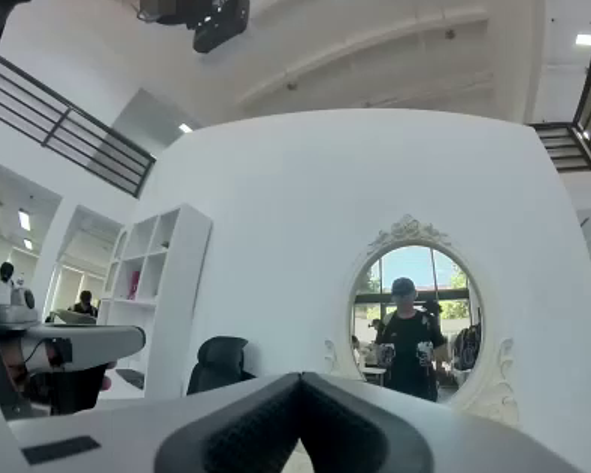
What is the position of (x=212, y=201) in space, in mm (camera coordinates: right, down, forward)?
(-624, -275, 1686)

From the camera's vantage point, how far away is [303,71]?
4080mm

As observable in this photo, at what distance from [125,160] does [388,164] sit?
12.833 ft

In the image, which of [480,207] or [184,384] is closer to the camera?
[480,207]

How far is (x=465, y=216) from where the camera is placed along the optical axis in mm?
721

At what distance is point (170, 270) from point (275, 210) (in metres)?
0.702

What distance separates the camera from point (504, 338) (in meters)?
0.486

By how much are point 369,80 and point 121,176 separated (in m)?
4.547

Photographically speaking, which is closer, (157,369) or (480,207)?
(480,207)

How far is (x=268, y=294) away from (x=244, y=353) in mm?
311

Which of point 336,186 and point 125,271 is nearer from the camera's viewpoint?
point 336,186

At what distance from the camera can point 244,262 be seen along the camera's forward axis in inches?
48.03

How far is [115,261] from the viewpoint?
5.289 feet

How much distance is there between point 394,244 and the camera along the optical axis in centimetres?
80.3

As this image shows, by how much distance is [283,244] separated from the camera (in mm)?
1121

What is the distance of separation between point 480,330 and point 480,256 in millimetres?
246

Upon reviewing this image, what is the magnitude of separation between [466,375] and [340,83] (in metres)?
4.885

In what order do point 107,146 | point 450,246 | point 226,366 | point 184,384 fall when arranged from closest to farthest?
point 450,246, point 226,366, point 184,384, point 107,146

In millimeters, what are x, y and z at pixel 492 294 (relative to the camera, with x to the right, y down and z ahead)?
(615, 163, 554)

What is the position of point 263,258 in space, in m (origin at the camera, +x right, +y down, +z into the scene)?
(-0.162, 0.110, 1.154)

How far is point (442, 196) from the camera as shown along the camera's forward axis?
79.8 centimetres

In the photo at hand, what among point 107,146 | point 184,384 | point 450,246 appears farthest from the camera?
point 107,146

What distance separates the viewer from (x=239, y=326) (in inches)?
41.91
